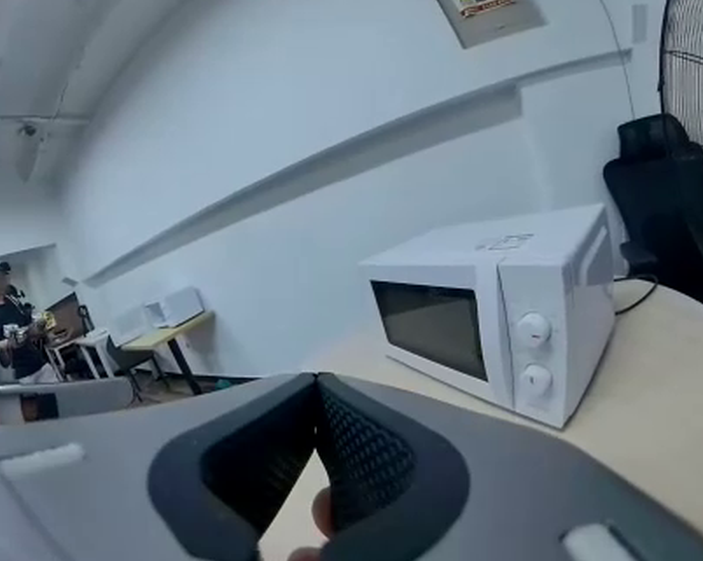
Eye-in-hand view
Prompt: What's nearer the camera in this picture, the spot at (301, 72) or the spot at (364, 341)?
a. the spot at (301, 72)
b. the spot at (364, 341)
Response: b

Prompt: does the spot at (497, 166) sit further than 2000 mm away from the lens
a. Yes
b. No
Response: b

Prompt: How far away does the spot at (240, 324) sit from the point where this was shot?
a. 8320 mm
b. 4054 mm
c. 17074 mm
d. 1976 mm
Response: d

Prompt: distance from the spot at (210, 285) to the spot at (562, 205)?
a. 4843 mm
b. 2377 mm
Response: b

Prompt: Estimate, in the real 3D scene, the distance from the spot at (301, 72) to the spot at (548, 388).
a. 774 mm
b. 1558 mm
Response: b

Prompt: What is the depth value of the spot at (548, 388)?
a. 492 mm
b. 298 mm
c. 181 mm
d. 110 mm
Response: b

